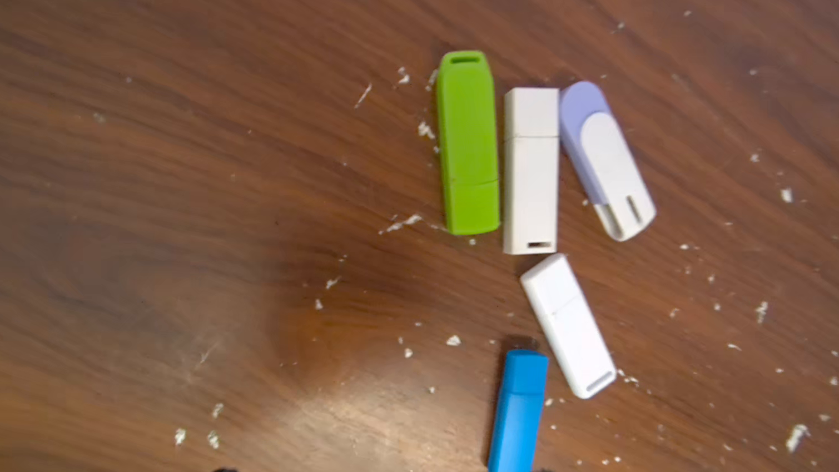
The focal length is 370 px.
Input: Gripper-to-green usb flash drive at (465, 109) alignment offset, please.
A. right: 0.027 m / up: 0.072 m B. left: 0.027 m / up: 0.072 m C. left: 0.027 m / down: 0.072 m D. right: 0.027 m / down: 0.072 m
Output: A
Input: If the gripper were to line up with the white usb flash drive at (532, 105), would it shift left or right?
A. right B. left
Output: A
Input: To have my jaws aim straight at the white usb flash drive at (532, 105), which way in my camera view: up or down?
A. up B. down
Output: A
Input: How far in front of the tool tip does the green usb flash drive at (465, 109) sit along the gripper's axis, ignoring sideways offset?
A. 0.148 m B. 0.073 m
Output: B
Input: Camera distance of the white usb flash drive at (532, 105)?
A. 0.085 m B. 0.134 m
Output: B
